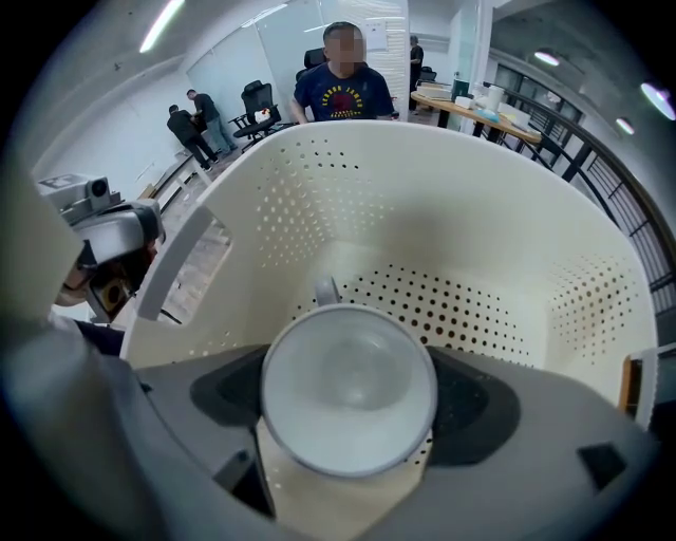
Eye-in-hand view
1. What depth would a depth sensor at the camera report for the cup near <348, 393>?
It's roughly 6.8 cm from the lens.
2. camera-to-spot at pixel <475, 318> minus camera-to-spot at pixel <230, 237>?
5.0 cm.
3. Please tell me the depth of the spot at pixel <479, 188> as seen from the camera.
Close to 8.0 cm.
